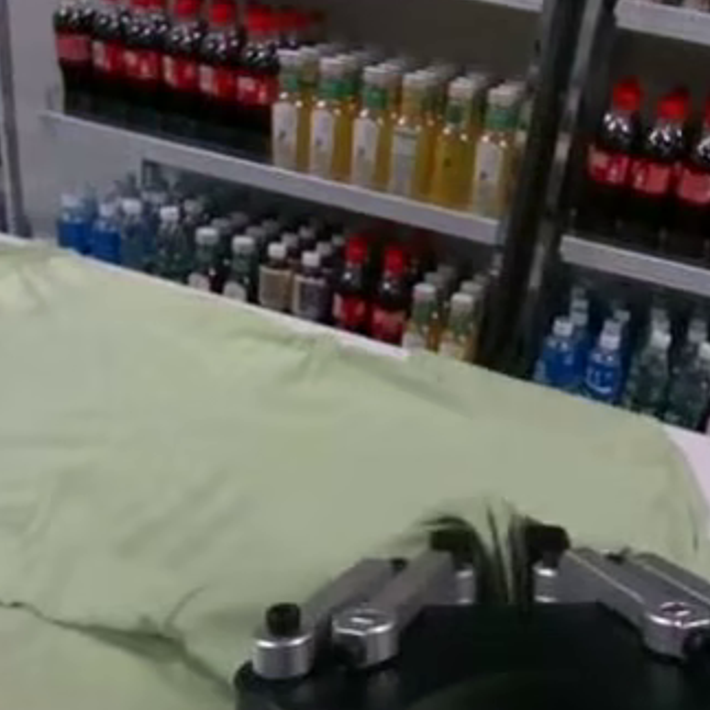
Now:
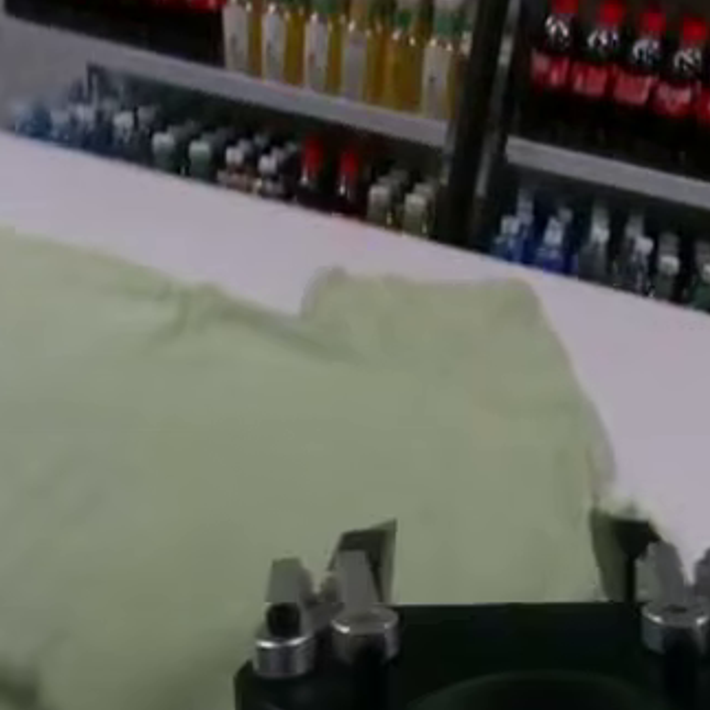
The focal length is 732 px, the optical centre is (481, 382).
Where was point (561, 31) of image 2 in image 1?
[621, 128]
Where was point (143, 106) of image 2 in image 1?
[190, 199]
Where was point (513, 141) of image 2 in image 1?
[567, 239]
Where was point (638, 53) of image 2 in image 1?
[703, 151]
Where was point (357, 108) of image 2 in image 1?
[405, 205]
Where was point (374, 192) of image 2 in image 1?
[420, 289]
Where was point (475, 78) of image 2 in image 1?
[529, 174]
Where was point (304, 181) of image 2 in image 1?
[347, 277]
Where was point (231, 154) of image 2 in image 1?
[275, 248]
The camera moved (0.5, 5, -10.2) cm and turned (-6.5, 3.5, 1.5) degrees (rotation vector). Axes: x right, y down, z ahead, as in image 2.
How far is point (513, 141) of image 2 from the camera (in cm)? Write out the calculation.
In image 1: (567, 239)
Lens distortion: small
Corrected for the turn = (567, 239) rotated by (6.5, -3.5, -1.5) degrees = (519, 150)
Parallax in y = 150 - 141 = 9 px, too small to triangulate
Depth by eye ≈ 123.4 cm
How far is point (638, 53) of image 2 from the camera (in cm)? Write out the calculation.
In image 1: (703, 151)
Lens distortion: small
Corrected for the turn = (703, 151) rotated by (6.5, -3.5, -1.5) degrees = (656, 55)
Parallax in x = 656 - 638 = 18 px
Pixels from centre = 656 - 481 = 175 px
Depth = (focal length × move right - pixels from centre × move ahead) / parallax = (732 × 0.5 - 175 × (-10.2)) / 18 = (366 - (-1785)) / 18 = 2151 / 18 = 119.5 cm
